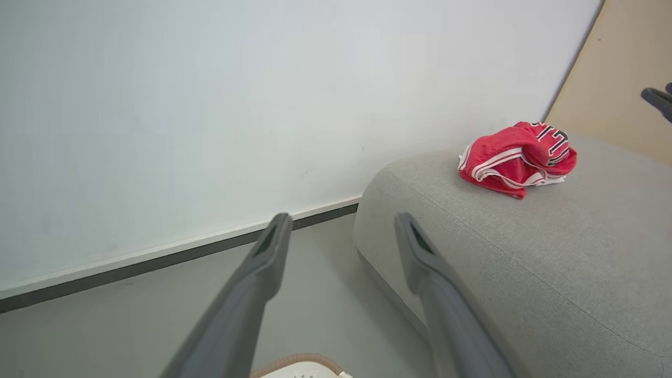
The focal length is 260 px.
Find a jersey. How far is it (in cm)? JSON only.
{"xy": [517, 159], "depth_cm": 43.0}
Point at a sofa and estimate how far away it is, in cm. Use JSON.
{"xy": [524, 273], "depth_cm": 35.9}
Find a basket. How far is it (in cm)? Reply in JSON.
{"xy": [285, 361], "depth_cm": 38.1}
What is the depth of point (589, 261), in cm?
34.9
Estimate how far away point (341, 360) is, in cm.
52.9
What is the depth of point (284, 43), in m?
0.536
